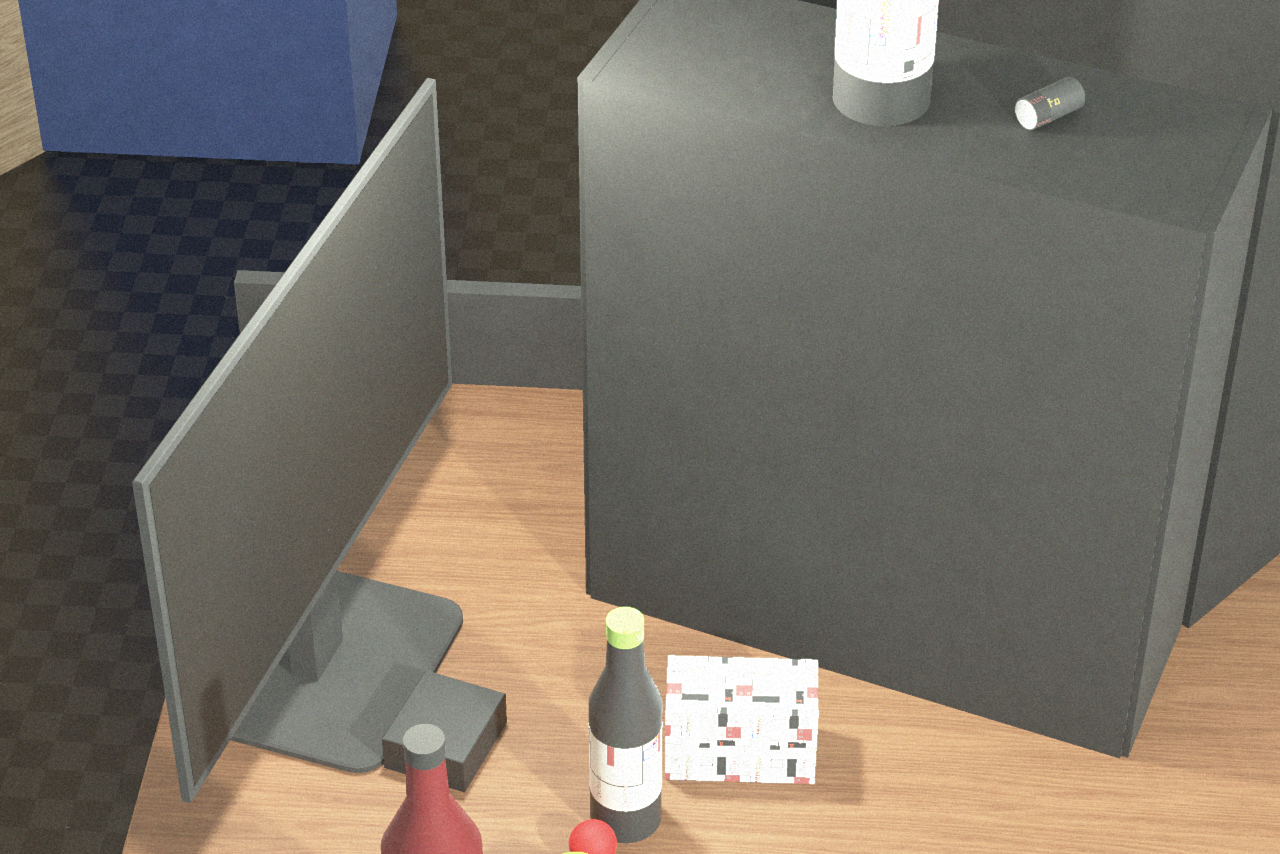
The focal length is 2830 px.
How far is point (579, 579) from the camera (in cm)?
260.5
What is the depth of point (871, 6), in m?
2.11
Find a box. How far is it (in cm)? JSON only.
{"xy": [459, 719], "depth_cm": 241.9}
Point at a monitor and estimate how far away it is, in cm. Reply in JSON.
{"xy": [307, 486], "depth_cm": 233.5}
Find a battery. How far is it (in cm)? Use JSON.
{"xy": [1049, 103], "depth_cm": 215.9}
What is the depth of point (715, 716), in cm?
236.4
